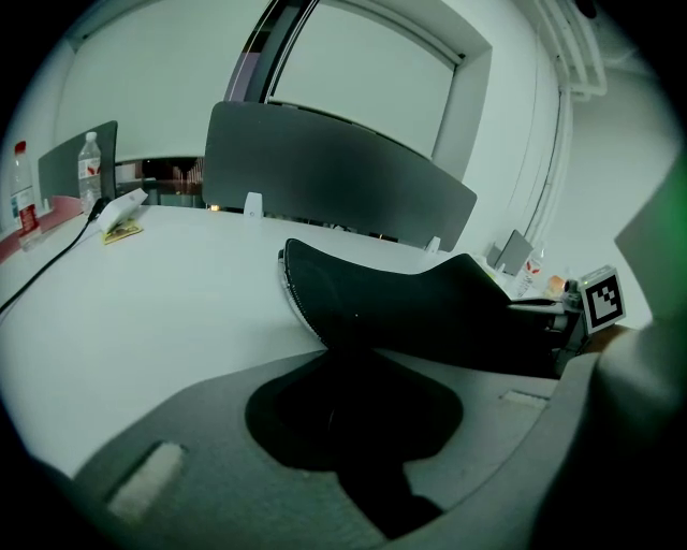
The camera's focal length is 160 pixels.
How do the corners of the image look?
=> Dark, with fisheye-style vignetting
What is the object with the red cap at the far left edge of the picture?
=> It is a clear plastic bottle.
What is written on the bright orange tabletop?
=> The tabletop is white, not orange, and no writing is visible on it.
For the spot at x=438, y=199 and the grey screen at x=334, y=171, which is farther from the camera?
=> the spot at x=438, y=199
